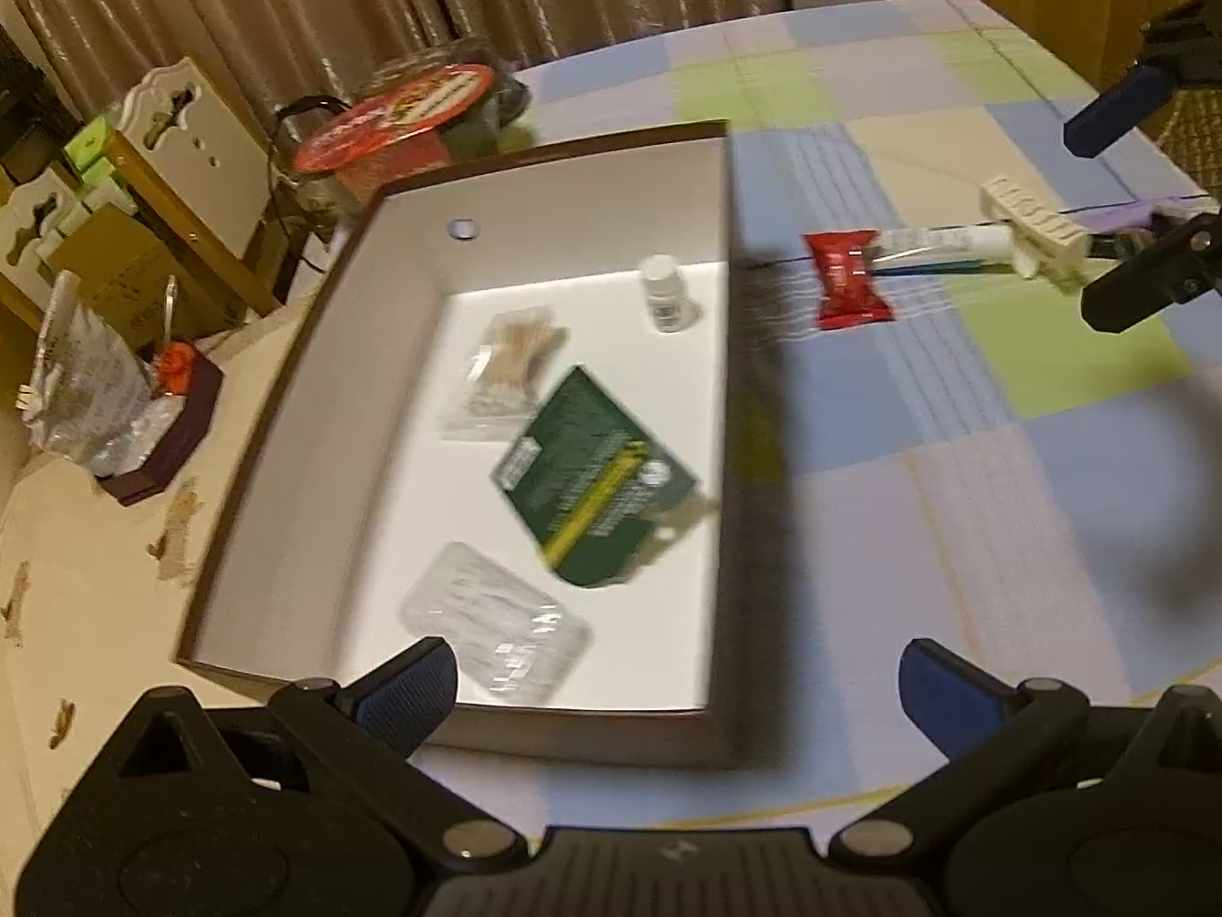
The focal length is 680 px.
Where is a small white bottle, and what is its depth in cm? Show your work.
Pixel: (666, 294)
Opposite edges: (652, 256), (679, 330)
Size in pixels = sqrt((679 - 652)^2 + (330 - 256)^2) = 79 px
Real size: about 5.1 cm
Distance from the camera = focal length * real size / size in pixels = 680 * 5.1 / 79 = 43.9 cm
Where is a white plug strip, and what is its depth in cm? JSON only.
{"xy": [1035, 231], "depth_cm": 37.7}
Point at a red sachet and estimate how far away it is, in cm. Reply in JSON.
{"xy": [846, 281], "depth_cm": 40.6}
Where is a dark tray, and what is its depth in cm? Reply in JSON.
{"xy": [170, 455], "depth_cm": 85.4}
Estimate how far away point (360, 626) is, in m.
0.36
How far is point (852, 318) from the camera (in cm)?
41.5
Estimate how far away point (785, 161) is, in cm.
51.5
